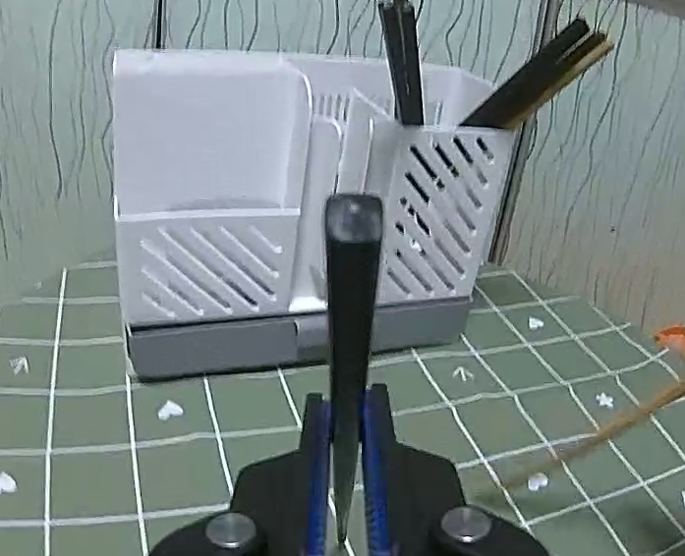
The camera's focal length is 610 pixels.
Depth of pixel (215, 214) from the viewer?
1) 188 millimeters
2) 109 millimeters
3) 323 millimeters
3)
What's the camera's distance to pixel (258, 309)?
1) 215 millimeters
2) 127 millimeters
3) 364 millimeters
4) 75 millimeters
3)
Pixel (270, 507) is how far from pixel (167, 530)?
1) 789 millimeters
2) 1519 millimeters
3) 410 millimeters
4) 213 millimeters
4)
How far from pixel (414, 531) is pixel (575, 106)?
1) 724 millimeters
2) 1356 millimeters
1)
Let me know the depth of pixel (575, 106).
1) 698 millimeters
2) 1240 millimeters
1)
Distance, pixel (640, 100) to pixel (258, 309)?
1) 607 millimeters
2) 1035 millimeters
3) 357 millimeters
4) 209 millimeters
1)
